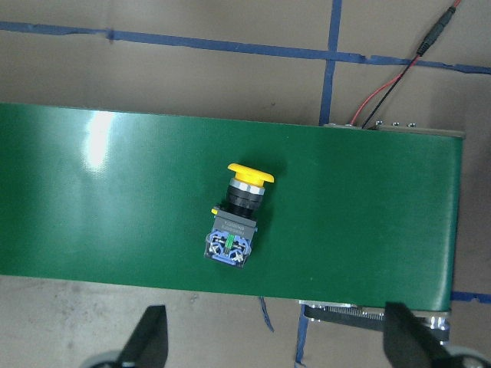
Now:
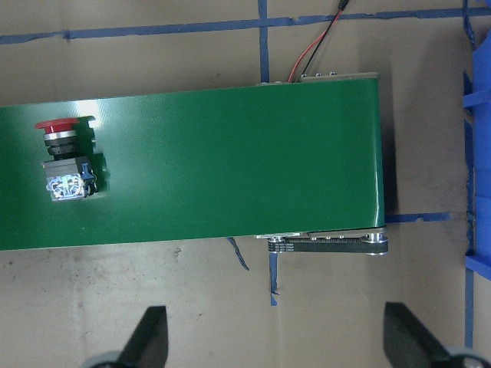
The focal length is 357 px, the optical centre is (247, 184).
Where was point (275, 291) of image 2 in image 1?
[301, 361]
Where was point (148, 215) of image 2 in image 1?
[176, 257]
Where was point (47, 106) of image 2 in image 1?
[78, 111]
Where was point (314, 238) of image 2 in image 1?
[364, 313]
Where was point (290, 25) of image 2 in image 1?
[360, 63]
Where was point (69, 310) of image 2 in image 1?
[56, 348]
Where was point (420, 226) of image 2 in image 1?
[476, 307]
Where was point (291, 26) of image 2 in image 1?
[362, 64]
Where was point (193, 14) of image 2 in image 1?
[255, 35]
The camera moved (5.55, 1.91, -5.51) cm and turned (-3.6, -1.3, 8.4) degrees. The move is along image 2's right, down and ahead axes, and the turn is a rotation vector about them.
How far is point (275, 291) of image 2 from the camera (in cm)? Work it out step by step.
Match in image 1: (301, 361)
Lens distortion: small
With the camera's turn undone = (301, 361) rotated by (3.6, 1.3, -8.4) degrees = (331, 325)
Shift in x = 331 - 275 = 56 px
Pixels from centre = 331 - 247 = 84 px
Depth = (focal length * move right - pixels from centre * move ahead) / shift = (357 * 5.55 - 84 * (-5.51)) / 56 = (1981.35 - (-462.84)) / 56 = 2444.19 / 56 = 43.6 cm
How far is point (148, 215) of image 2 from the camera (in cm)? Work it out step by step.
Match in image 1: (176, 257)
Lens distortion: small
With the camera's turn undone = (176, 257) rotated by (3.6, 1.3, -8.4) degrees = (195, 243)
Shift in x = 195 - 148 = 47 px
Pixels from centre = 195 - 247 = -52 px
Depth = (focal length * move right - pixels from centre * move ahead) / shift = (357 * 5.55 - (-52) * (-5.51)) / 47 = (1981.35 - 286.52) / 47 = 1694.83 / 47 = 36.1 cm
